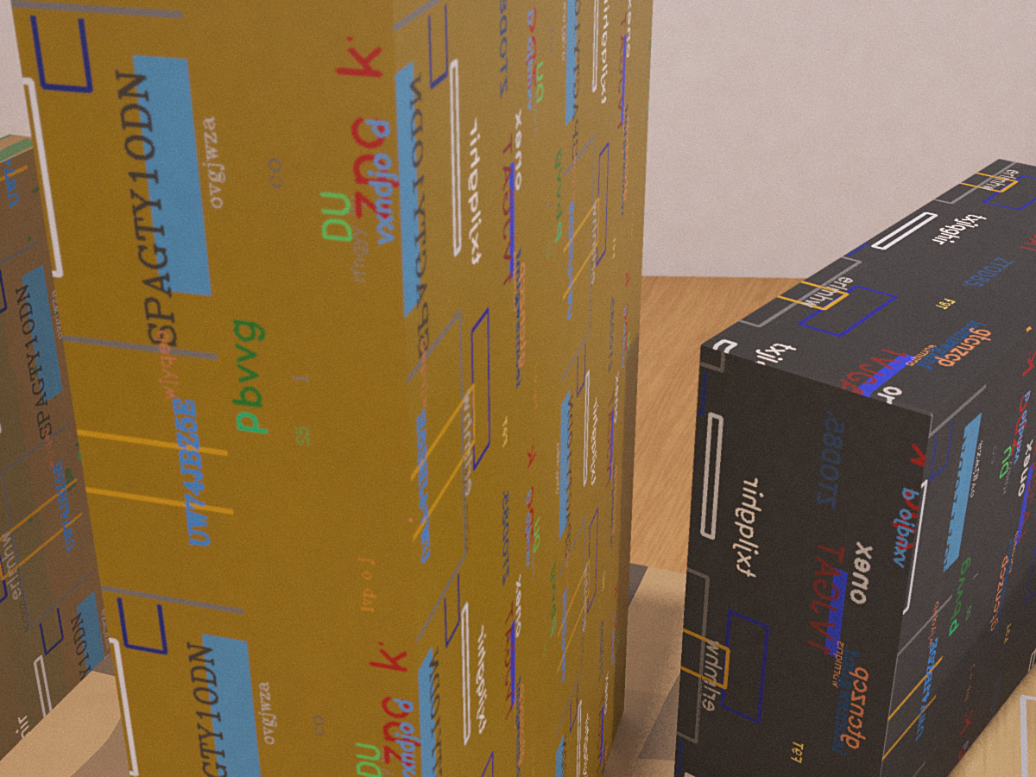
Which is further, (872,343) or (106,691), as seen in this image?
(106,691)

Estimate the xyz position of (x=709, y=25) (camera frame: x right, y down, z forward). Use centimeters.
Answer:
(34.2, -65.0, 262.9)

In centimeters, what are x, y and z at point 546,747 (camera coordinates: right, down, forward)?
(0.7, 8.5, 34.9)

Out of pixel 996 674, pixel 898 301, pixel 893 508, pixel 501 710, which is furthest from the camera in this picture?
pixel 996 674

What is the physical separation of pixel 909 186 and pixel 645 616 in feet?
7.821

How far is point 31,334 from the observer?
57.8 centimetres

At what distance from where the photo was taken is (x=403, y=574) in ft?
0.749

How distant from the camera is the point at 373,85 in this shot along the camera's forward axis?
0.194 metres

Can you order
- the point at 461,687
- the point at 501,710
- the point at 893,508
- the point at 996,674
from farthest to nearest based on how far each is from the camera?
the point at 996,674
the point at 893,508
the point at 501,710
the point at 461,687

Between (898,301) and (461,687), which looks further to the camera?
(898,301)

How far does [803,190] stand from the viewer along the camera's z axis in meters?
2.761

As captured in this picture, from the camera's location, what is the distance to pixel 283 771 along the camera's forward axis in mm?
254

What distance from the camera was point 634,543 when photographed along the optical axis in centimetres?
200.3

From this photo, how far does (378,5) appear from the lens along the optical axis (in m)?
0.189

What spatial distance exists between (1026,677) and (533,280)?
0.285 meters

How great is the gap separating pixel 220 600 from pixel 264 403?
39 millimetres

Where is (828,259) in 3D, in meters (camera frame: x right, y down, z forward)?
(0.596, -0.248, 2.822)

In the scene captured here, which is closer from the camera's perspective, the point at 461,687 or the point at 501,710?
the point at 461,687

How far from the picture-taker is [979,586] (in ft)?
1.341

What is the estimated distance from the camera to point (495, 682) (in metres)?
0.290

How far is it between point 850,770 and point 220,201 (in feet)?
0.847

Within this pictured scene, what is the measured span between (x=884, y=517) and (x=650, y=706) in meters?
0.144

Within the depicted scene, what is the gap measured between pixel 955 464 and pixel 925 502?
0.055 feet
